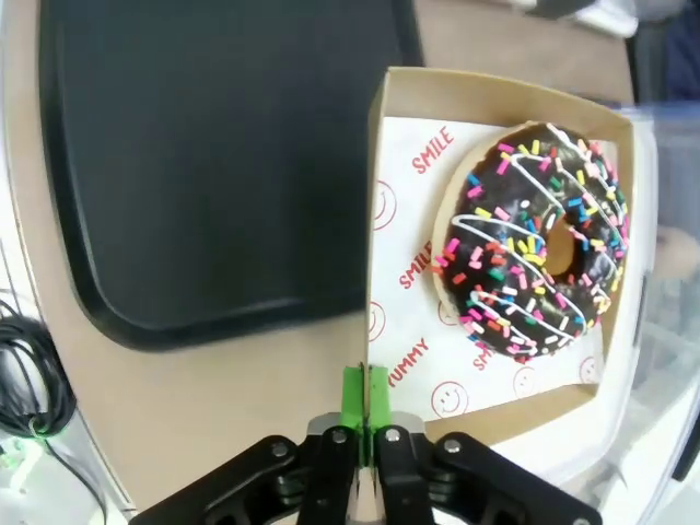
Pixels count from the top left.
If I'm looking through this camera, how far away is the spot at (493, 269) in centimetres?

13.6

If I'm looking through this camera, how far away is the spot at (413, 248) in centimetres?

14.9

If I'm looking through this camera, how far away is the spot at (213, 100) in centimetres?

22.0

If I'm looking through this camera, how far away is the spot at (219, 24) in centimetres?

20.9

